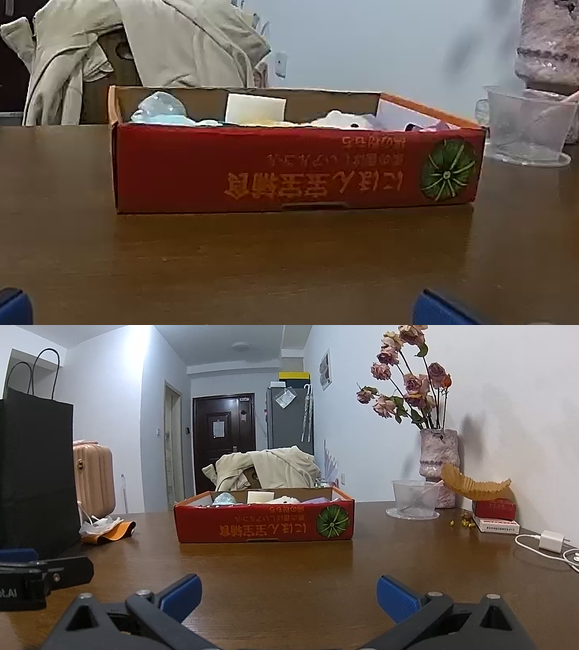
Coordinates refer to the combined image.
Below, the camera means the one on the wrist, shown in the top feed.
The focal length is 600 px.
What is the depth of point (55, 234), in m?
0.409
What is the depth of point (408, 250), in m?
0.411
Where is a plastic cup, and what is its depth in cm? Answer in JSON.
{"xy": [529, 133], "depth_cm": 69.3}
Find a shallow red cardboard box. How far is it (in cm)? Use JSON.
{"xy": [295, 168], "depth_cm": 47.5}
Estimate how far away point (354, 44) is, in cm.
163.3
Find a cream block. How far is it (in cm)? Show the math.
Pixel: (254, 107)
Edges: (225, 107), (285, 114)
Span in the image = sqrt((285 - 225)^2 + (114 - 107)^2) = 60 px
Real span: about 6.0 cm
Distance = focal length * real span / span in the image = 600 * 6.0 / 60 = 60.0 cm
